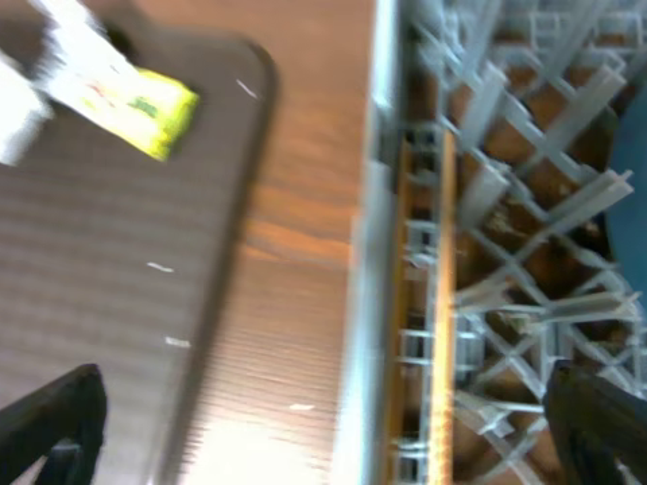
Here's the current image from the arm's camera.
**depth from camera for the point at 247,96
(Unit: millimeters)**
It's 326 millimeters away.

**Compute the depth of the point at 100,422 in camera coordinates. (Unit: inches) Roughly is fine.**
Somewhere near 4 inches.

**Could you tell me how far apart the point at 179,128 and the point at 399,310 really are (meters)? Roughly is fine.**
Estimated: 0.21 meters.

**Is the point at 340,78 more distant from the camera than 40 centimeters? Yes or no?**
no

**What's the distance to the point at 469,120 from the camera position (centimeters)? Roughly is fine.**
I'd estimate 26 centimeters.

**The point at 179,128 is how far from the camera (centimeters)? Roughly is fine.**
The point at 179,128 sits about 33 centimeters away.

